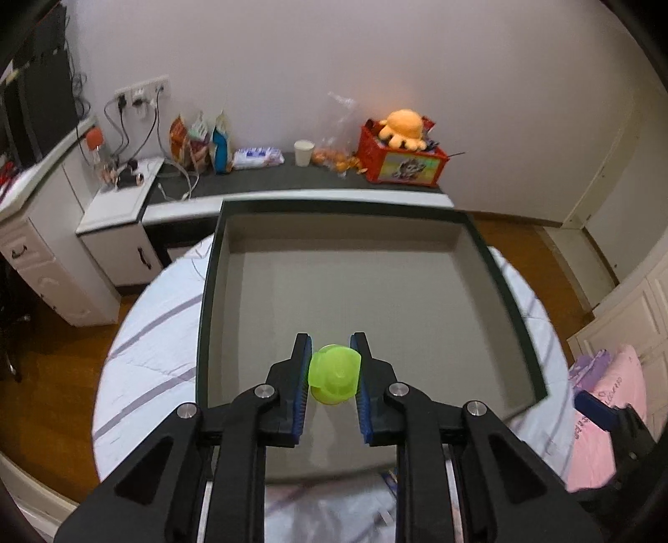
Question: Who's farther from the camera here, point (375, 141) or point (309, 241)?
A. point (375, 141) B. point (309, 241)
Answer: A. point (375, 141)

Question: From where the camera sits, does point (230, 342) lie nearer than point (358, 161)?
A. Yes B. No
Answer: A. Yes

Question: Could you estimate how far point (137, 281) is from the camera?
A. 35 inches B. 70 inches
Answer: A. 35 inches

Question: What's the camera depth reading for point (282, 90)?
A. 64 inches B. 7 inches C. 14 inches D. 30 inches
Answer: D. 30 inches

Question: How far from point (375, 141) is point (137, 281)?
A. 44 inches B. 117 inches C. 72 inches
Answer: A. 44 inches

